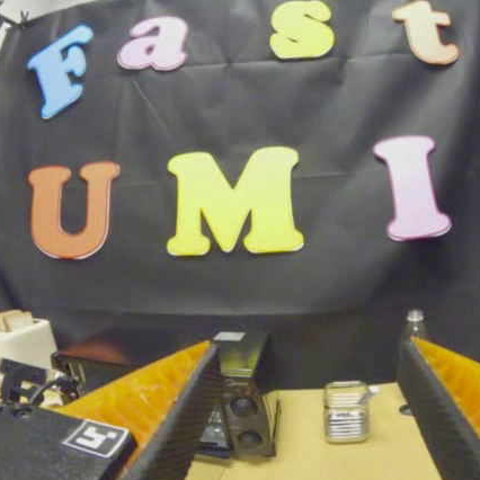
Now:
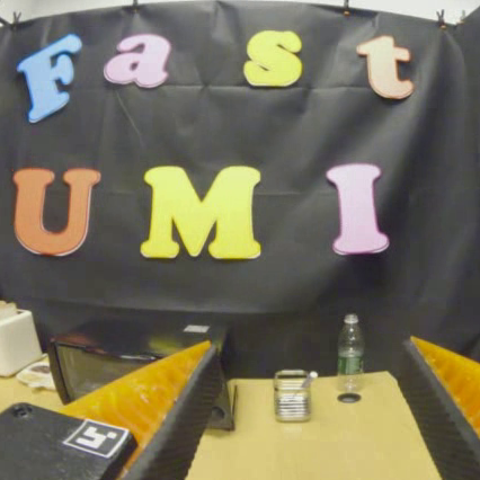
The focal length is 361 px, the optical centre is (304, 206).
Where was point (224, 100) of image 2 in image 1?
[251, 77]
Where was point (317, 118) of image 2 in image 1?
[356, 90]
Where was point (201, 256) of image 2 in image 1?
[235, 251]
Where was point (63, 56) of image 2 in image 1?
[74, 48]
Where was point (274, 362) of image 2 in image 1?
[324, 372]
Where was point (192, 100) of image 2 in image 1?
[215, 80]
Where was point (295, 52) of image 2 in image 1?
[325, 21]
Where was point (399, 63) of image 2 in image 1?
[440, 27]
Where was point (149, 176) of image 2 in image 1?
[173, 164]
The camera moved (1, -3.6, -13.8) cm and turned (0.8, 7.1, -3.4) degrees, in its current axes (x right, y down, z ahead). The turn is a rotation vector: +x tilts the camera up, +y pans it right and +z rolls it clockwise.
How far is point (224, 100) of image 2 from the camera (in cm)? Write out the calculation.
Same point in image 1: (251, 77)
Lens distortion: too large to triangulate
Depth ≈ 111.6 cm
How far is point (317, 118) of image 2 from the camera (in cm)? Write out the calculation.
Same point in image 1: (356, 90)
Lens distortion: too large to triangulate
Depth ≈ 114.2 cm
